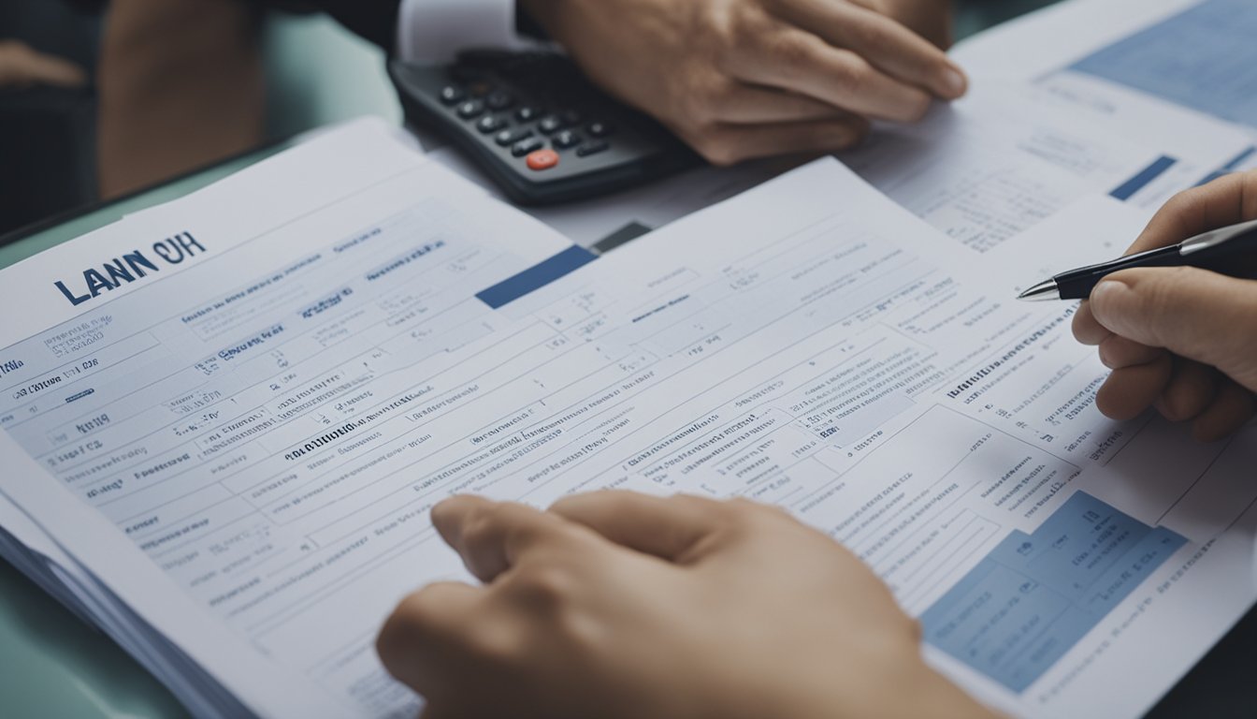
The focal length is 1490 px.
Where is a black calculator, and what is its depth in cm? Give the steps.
Location: (537, 124)
Endpoints: (388, 72), (698, 163)
Span in the image = sqrt((698 - 388)^2 + (163 - 72)^2) = 323 px
Real span ≈ 12.5 cm
Distance = focal length * real span / span in the image = 1490 * 12.5 / 323 = 57.7 cm
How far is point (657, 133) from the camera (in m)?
0.584
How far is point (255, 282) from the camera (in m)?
0.505
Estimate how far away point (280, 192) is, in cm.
53.6
